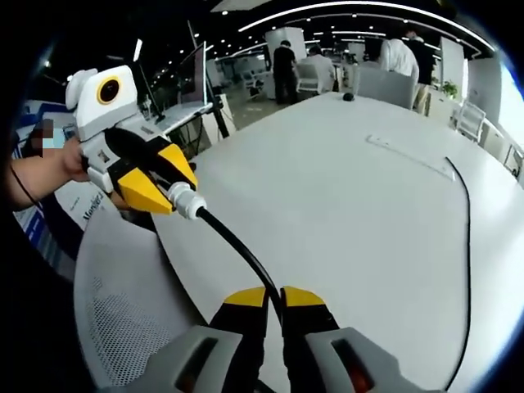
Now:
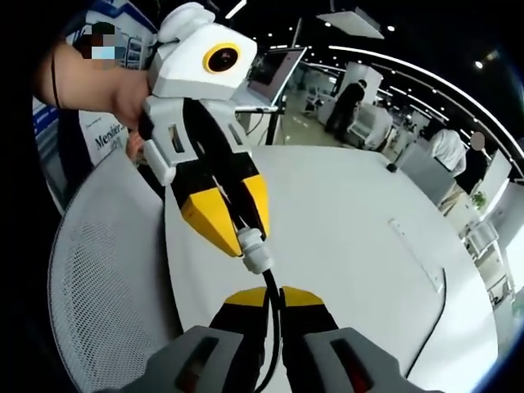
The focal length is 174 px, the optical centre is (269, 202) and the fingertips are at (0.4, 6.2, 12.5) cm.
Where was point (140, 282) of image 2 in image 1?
[160, 304]
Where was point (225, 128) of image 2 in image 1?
[138, 130]
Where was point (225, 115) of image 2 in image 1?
[137, 123]
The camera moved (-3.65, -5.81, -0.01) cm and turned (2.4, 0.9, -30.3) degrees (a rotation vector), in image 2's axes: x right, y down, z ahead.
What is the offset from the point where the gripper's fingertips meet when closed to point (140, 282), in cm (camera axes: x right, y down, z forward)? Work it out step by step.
Match in image 1: (160, 304)
Lens distortion: too large to triangulate
Depth ≈ 18.6 cm
Right of the camera ≈ -19.3 cm
Down from the camera ≈ 12.0 cm
From the fingertips = (right, down, depth) - fingertips = (-19.3, 12.0, 18.6) - (0.4, 6.2, 12.5) = (-19.7, 5.8, 6.1) cm
If I closed now, would that point be between the fingertips? no
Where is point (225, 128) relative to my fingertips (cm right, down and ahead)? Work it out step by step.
Match in image 1: (138, 130)
Lens distortion: too large to triangulate
Depth ≈ 13.1 cm
Right of the camera ≈ -3.6 cm
Down from the camera ≈ -6.2 cm
From the fingertips = (right, down, depth) - fingertips = (-3.6, -6.2, 13.1) - (0.4, 6.2, 12.5) = (-4.0, -12.4, 0.6) cm
If I closed now, would that point be between the fingertips? no
